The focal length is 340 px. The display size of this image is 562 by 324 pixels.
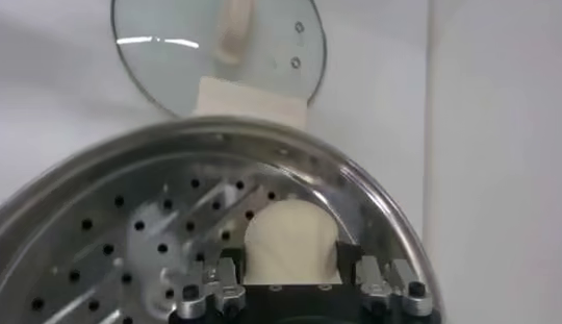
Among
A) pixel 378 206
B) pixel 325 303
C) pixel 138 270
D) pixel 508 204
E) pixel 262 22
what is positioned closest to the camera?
pixel 325 303

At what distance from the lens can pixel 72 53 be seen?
38.3 cm

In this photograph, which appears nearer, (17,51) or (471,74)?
(17,51)

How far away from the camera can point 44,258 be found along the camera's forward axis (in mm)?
211

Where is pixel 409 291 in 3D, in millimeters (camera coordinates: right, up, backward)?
(59, -59, -155)

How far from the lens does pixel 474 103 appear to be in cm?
50.3

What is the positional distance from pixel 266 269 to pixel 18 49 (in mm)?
363

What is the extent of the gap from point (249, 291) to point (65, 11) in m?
0.40

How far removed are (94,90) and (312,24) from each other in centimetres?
30.9

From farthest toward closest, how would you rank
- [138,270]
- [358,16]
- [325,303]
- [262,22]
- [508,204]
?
[358,16]
[262,22]
[508,204]
[138,270]
[325,303]

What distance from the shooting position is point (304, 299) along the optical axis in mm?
153

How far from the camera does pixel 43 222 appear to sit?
0.678 ft

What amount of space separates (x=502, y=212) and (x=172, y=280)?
1.319 ft

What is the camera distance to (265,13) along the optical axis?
1.585 feet

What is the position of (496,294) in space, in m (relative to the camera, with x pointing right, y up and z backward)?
(0.261, -0.160, -0.408)

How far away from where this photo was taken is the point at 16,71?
1.178 ft

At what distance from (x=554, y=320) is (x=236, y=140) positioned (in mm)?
378

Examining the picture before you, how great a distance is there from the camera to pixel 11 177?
338mm

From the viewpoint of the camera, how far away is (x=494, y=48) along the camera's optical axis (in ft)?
1.61

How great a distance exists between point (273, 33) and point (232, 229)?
318 millimetres

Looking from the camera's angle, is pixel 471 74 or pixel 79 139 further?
pixel 471 74

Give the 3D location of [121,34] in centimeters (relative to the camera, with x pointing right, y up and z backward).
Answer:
(-18.9, 15.0, -40.6)

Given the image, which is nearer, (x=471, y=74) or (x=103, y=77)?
(x=103, y=77)
